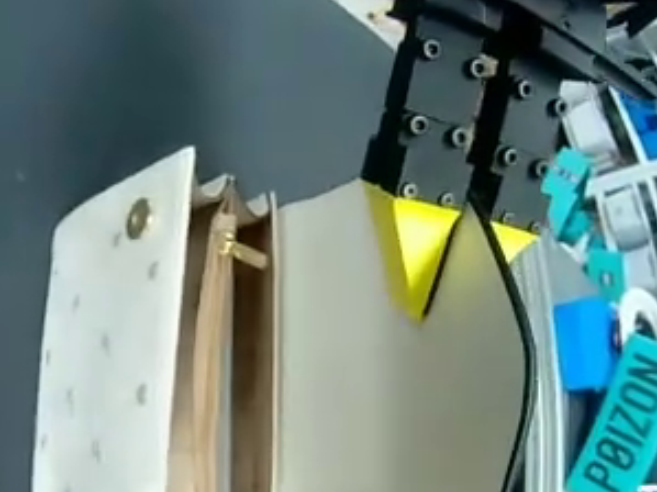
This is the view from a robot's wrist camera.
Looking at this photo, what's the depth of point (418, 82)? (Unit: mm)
120 mm
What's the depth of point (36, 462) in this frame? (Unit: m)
0.197 m
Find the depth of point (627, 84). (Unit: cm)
13.1 cm
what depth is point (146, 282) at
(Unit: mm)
178 mm
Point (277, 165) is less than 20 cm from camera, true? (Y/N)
N
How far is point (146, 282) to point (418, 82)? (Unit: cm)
12.7 cm
